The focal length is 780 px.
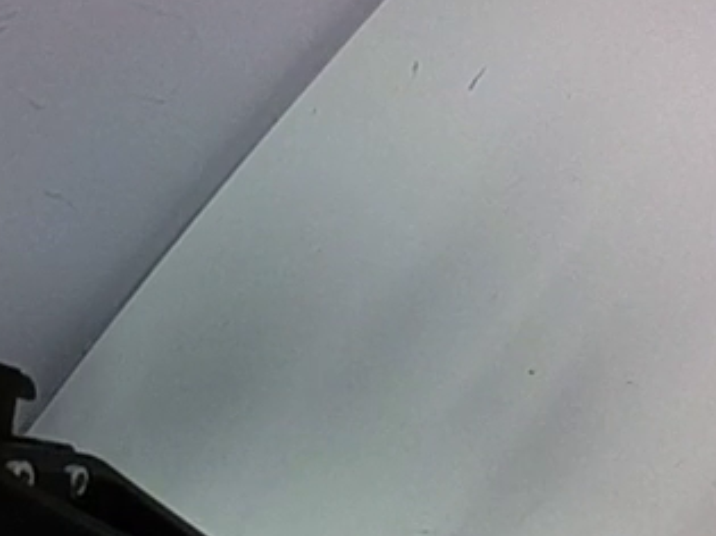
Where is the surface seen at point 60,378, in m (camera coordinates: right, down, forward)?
(-0.270, 0.097, 0.670)

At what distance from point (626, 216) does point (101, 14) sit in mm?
413

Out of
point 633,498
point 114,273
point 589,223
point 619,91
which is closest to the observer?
point 633,498

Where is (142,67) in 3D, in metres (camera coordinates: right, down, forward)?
(-0.172, -0.167, 0.610)

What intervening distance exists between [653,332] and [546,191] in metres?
0.133

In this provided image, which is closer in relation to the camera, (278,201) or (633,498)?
(633,498)

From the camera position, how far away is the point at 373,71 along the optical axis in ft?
2.241

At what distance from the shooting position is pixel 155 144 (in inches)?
25.60

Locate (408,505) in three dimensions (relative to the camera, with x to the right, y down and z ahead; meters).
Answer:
(0.032, 0.145, 0.467)

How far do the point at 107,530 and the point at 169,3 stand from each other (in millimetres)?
564

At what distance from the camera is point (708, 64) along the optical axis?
54.0cm

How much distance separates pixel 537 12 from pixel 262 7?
0.237 m

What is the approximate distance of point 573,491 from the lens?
1.405 ft

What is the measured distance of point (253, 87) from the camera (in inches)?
27.37

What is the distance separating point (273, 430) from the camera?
53.6 centimetres

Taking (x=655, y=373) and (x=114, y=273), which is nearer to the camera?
(x=655, y=373)

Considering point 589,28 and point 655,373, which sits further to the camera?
point 589,28

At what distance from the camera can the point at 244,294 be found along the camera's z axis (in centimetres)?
61.3

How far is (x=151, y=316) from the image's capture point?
648 millimetres

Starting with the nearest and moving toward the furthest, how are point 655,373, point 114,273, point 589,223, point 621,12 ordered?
1. point 655,373
2. point 589,223
3. point 621,12
4. point 114,273

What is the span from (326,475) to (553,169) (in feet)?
0.877

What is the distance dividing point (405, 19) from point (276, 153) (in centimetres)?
17.6

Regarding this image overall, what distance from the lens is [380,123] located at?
0.644m
